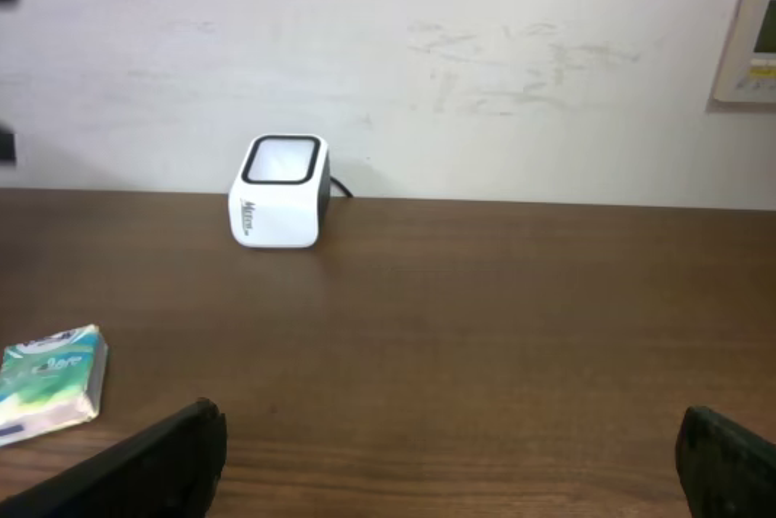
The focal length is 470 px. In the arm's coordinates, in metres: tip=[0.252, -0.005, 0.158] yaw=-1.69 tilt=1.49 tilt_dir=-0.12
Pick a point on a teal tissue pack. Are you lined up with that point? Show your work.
Teal tissue pack: at (44, 399)
Going straight down, the gripper lands: below the picture
Error right in the picture ≈ -0.240 m
Error up in the picture ≈ 0.134 m
Picture right, in the arm's axes = (cos(yaw), sin(yaw)) = (cos(-1.69), sin(-1.69)) = (-0.119, -0.993)
Picture up, in the arm's axes = (-sin(yaw), cos(yaw)) = (0.993, -0.119)
Move = error right × picture right + error up × picture up = -0.240 × (-0.119, -0.993) + 0.134 × (0.993, -0.119) = (0.162, 0.222) m
Goal = tip + move = (0.252, -0.005) + (0.162, 0.222) = (0.414, 0.217) m
Distance to move = √(0.162² + 0.222²) = 0.275 m
Lined up (within 0.02 m)? 0.275 ≥ 0.02, so no
